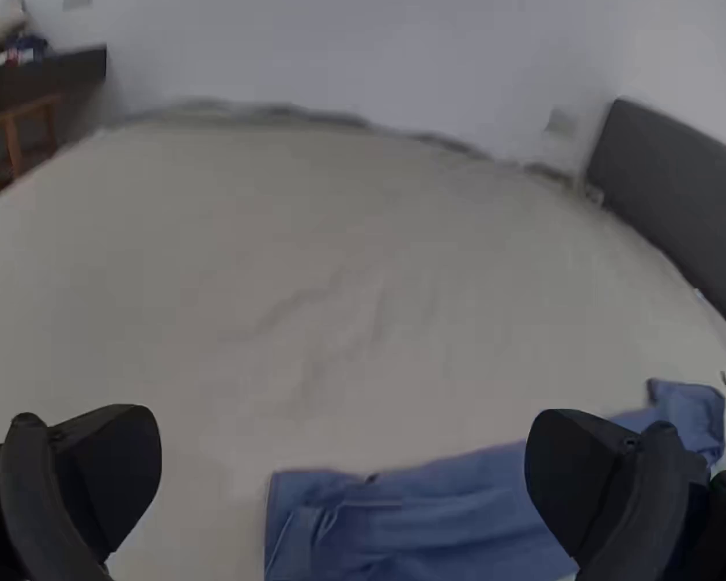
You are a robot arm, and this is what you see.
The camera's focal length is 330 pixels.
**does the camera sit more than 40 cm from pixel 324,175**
Yep.

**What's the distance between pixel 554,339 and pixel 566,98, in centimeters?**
129 cm.

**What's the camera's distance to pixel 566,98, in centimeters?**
112 cm.

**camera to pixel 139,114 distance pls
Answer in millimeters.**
988 mm.

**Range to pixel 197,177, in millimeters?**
583 mm.

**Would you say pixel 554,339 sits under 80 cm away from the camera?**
Yep.

